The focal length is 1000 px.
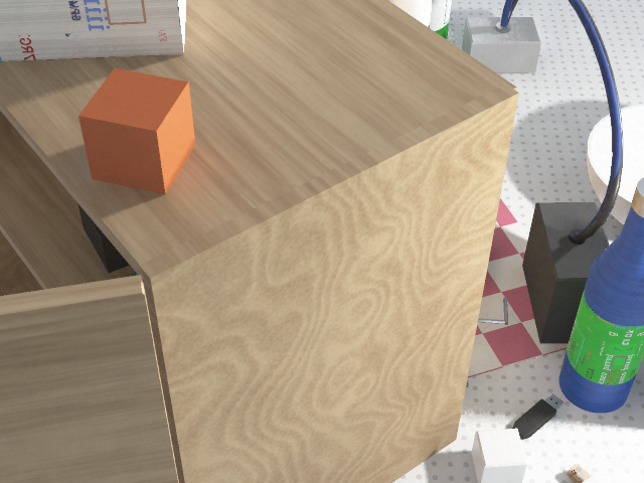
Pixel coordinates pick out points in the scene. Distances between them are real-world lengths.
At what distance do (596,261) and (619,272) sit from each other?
3.1 centimetres

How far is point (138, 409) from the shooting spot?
533mm

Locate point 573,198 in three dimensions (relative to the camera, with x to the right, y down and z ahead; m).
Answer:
(0.263, -0.045, 1.050)

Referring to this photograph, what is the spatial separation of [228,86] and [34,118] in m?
0.114

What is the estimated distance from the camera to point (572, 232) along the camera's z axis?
2.894 feet

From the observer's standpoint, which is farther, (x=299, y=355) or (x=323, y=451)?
(x=323, y=451)

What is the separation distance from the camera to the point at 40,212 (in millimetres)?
763

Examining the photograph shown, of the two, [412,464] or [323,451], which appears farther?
[412,464]

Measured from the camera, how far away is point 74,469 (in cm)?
56.0

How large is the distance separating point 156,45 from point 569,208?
0.455 meters

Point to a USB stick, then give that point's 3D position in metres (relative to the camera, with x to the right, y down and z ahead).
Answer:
[537, 417], at (0.182, 0.148, 0.847)

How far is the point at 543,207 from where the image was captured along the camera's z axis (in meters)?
0.912

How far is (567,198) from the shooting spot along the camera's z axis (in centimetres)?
105.0

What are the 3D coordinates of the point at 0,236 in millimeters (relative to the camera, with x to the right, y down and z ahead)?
(-291, -4, 894)

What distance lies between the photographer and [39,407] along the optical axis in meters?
0.514

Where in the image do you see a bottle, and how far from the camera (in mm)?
(621,303), 763 mm

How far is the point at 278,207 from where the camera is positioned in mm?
514

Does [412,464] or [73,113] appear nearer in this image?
[73,113]

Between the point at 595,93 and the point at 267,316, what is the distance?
0.745 m
